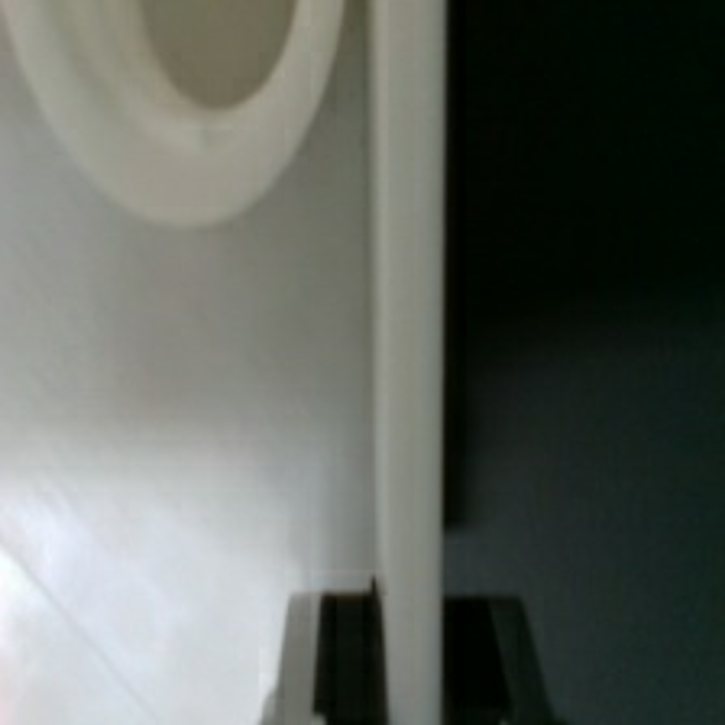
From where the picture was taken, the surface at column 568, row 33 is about 9.5 centimetres away.
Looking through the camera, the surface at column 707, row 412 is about 10.9 centimetres away.
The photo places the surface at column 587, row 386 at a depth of 10.7 centimetres.
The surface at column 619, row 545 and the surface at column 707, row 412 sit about 2.4 centimetres from each other.
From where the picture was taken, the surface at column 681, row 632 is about 11.9 centimetres away.
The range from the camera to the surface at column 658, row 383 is 10.8 centimetres.
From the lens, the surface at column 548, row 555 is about 11.4 centimetres away.
